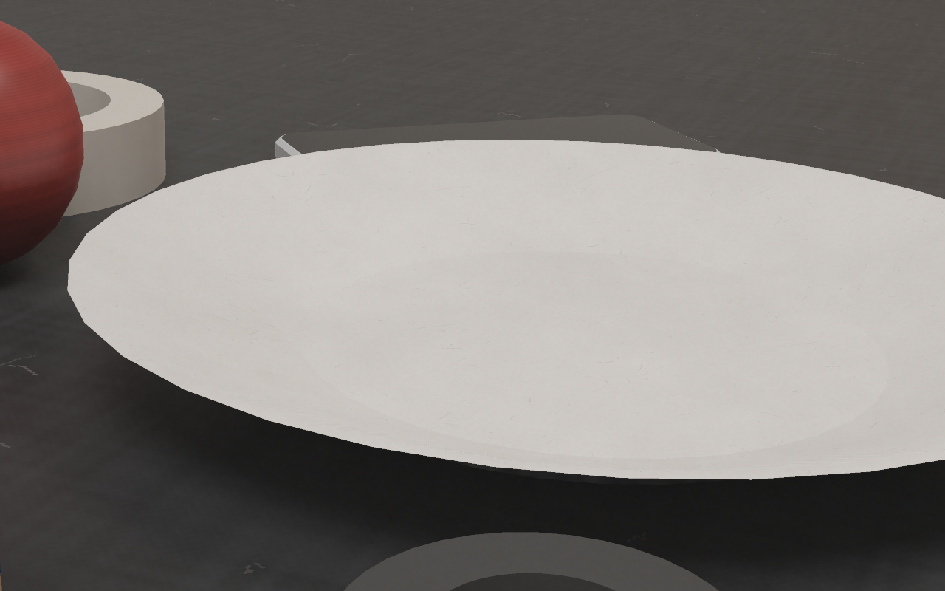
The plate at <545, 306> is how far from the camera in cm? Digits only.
38.0
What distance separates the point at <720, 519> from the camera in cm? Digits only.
28.4
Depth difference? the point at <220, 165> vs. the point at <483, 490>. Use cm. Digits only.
22.4
